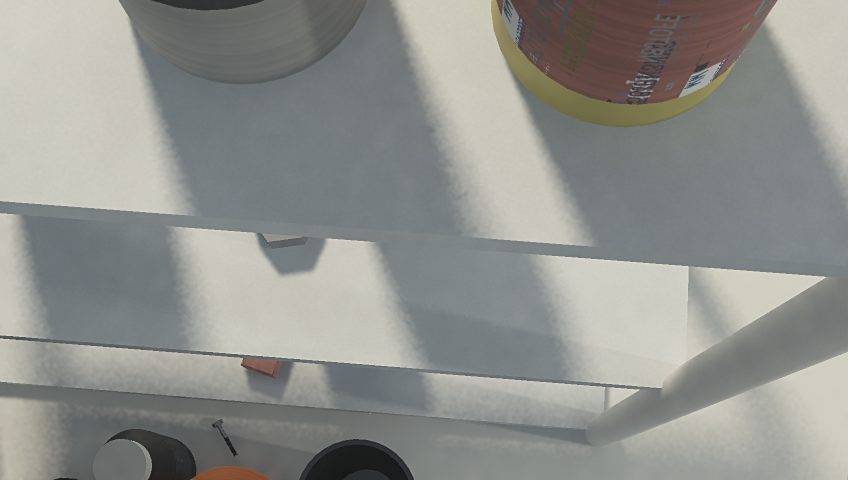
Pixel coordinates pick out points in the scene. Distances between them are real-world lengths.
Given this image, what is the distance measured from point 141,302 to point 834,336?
31.1 cm

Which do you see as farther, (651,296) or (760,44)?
(651,296)

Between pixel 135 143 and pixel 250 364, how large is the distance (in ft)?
1.568

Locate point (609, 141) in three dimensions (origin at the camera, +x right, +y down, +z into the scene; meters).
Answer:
(0.042, -0.022, 0.259)

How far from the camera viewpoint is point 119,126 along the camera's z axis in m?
0.260

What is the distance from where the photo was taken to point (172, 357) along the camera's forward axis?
2.440ft

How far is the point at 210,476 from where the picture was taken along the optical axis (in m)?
0.681

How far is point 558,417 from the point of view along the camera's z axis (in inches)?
28.83

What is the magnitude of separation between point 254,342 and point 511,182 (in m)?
0.264

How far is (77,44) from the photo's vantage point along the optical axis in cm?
26.5

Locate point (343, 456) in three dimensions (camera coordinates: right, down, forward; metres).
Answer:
(-0.047, 0.127, 0.671)

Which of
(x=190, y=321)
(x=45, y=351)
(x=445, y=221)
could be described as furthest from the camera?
(x=45, y=351)

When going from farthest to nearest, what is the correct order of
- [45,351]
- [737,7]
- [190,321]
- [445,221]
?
[45,351]
[190,321]
[445,221]
[737,7]

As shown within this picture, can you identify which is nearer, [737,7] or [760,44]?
[737,7]

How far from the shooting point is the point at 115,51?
0.265 m

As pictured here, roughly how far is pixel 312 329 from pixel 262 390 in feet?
0.830

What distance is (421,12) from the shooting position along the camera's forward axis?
26.6 cm

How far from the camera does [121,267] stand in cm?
50.5

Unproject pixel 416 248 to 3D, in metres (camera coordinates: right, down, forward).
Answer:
(-0.003, 0.004, 0.506)

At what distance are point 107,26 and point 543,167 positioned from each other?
106 mm

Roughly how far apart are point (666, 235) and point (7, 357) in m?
0.594

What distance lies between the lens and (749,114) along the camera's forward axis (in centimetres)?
26.0

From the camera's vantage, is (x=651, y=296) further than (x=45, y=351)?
No
